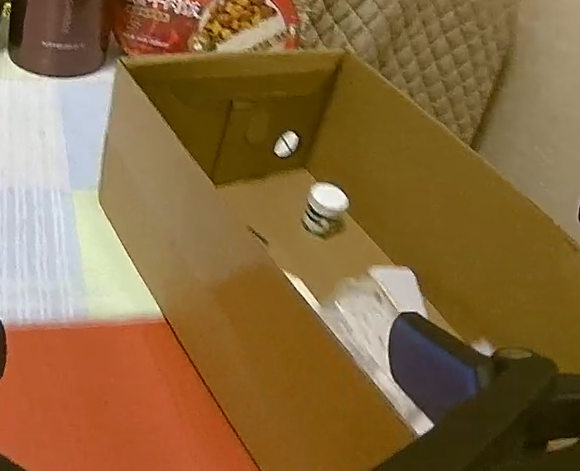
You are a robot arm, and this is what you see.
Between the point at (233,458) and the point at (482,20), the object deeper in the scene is the point at (482,20).
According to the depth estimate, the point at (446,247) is 47.9 centimetres from the camera.
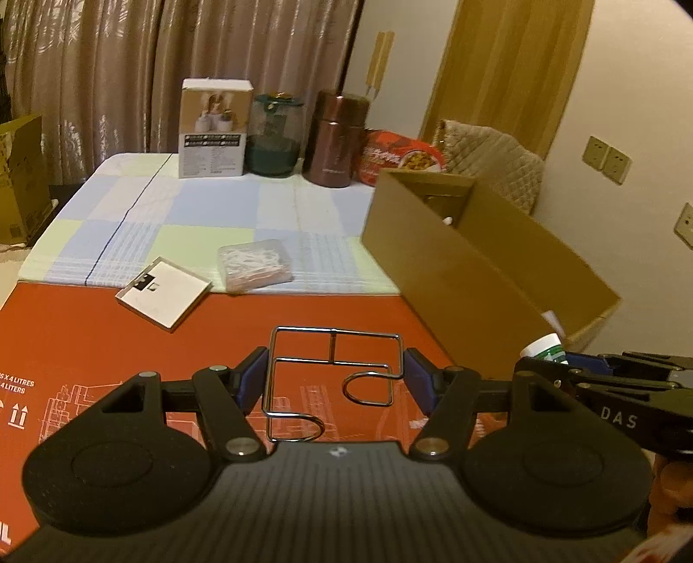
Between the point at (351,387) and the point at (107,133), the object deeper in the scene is the point at (107,133).
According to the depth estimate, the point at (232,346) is 31.4 centimetres from the camera.
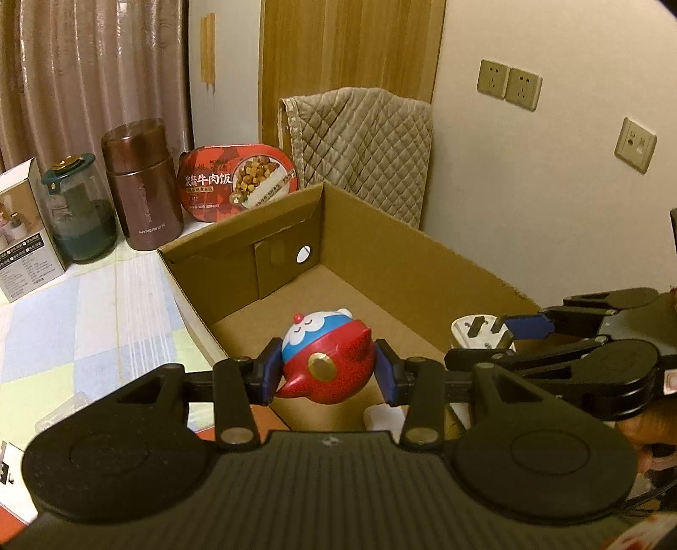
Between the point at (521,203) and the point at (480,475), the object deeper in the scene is the point at (521,203).
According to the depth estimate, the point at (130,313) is 35.6 centimetres from the camera.
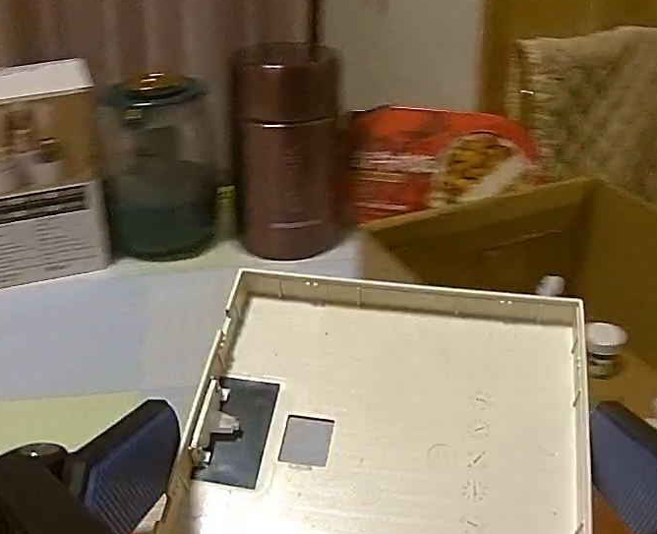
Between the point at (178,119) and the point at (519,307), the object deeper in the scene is the point at (178,119).
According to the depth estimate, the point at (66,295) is 65.4 centimetres from the camera.
